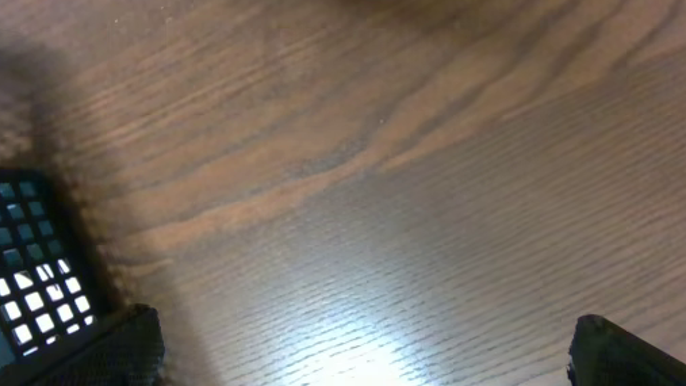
- Where along the depth axis is the spot at [219, 169], counting from the camera? (Unit: centimetres) Just the number.
= 26.8
- Please give distance of the spot at [360, 94] from the spot at [675, 98]. (Unit: centimetres) Just the number.
= 17.9
- Which lies at a shorter distance from the camera: the spot at [127, 332] or the spot at [437, 333]?
= spot at [127, 332]
- What's the 3D distance the spot at [25, 163] to the spot at [127, 332]? (Unit: centimetres) Just the number.
= 25.4
- Estimate the camera's range to the spot at [675, 98]. (Unit: centimetres) Just the number.
= 23.6
- How far away does the spot at [25, 163] sit from the point where this was shot? (Unit: centimetres) Just the number.
= 28.1
